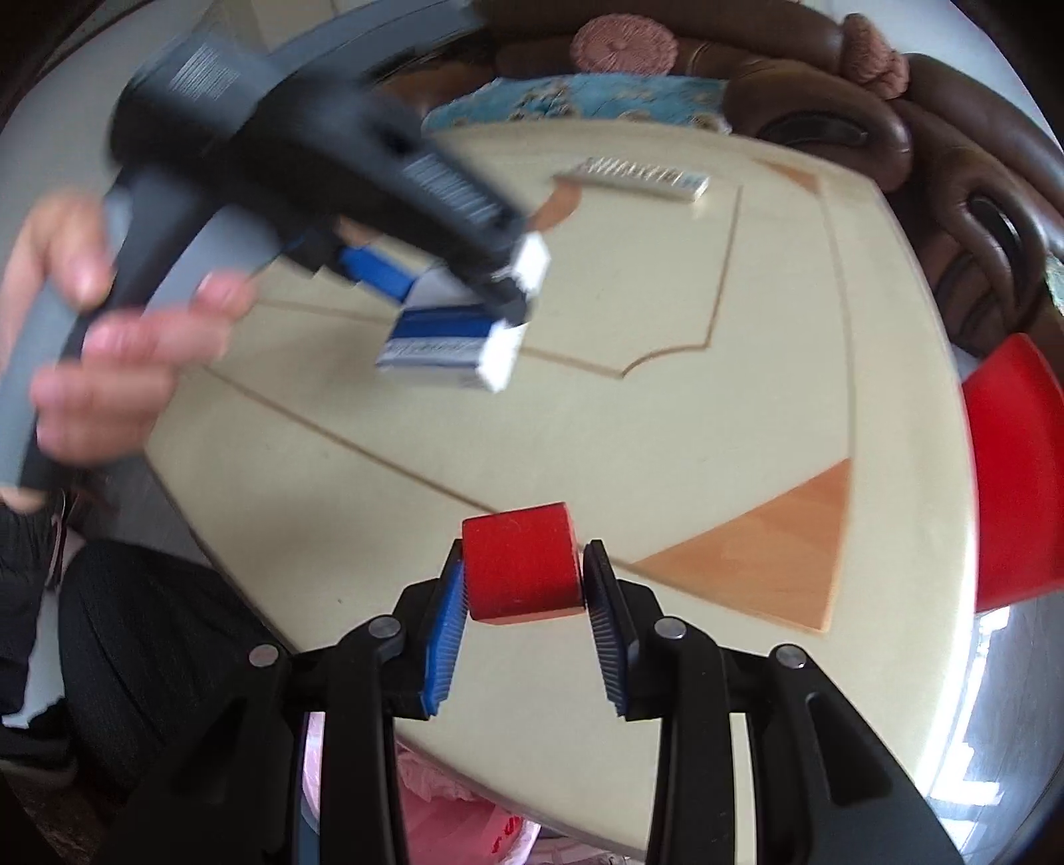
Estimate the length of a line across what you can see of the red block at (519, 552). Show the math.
Actual span ≈ 3.1 cm
Edges: (513, 511), (529, 620)
Span in the image = √((529 − 513)² + (620 − 511)²) = 110 px
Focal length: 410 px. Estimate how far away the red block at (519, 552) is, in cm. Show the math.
Depth = focal length × actual span / span in the image = 410 × 3.1 / 110 = 11.6 cm
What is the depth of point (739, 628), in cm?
14.9
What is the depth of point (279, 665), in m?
0.06
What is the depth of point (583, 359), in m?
0.24
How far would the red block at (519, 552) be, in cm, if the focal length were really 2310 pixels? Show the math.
Depth = focal length × actual span / span in the image = 2310 × 3.1 / 110 = 65.1 cm
